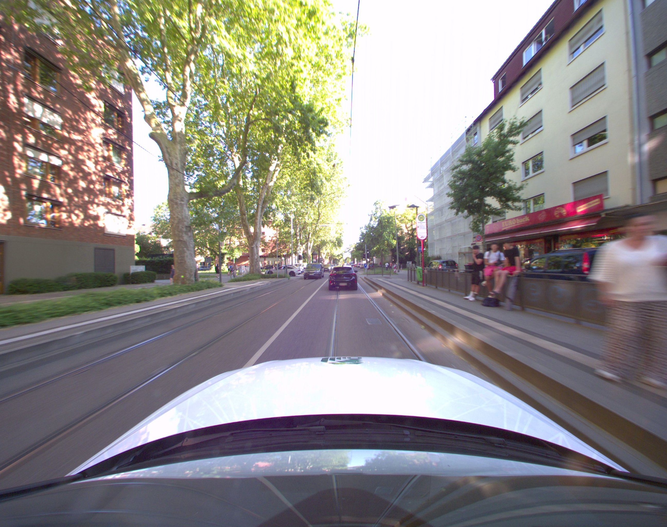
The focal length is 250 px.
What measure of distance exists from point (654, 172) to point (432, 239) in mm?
23544

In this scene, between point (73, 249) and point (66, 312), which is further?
point (73, 249)

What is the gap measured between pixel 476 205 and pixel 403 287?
9.93 m

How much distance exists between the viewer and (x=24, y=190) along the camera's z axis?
50.0 ft

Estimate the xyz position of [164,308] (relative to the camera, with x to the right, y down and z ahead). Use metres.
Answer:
(-5.14, 1.35, 7.39)

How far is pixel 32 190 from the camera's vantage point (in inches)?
613

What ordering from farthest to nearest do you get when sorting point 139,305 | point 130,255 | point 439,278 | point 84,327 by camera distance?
point 130,255 → point 439,278 → point 139,305 → point 84,327

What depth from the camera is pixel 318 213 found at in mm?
54996

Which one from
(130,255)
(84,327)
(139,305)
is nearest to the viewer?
(84,327)

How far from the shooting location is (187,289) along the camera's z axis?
39.9 feet

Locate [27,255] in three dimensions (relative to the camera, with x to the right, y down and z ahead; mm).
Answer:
(-19121, -366, 15362)

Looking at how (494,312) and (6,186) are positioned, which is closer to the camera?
(494,312)

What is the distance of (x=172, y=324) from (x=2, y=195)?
17310 mm

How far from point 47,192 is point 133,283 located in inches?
321

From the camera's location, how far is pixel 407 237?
62.5 m

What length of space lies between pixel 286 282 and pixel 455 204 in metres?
14.3

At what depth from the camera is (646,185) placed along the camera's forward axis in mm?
11238

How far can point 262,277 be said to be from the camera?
23197 mm

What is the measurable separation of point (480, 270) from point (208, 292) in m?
11.4

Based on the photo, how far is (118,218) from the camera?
70.8ft

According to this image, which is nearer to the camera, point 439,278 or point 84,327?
point 84,327

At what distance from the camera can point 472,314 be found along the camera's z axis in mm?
5569

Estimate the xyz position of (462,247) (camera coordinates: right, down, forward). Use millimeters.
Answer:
(13930, -1601, 27960)
